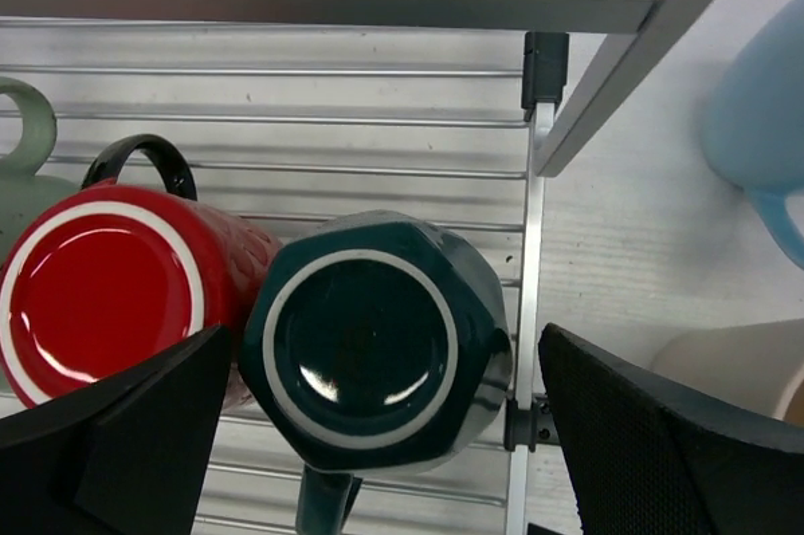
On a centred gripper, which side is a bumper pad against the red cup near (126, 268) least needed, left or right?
right
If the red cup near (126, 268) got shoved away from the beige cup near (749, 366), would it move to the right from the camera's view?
no
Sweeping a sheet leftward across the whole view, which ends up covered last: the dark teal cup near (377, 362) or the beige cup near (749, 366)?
the dark teal cup
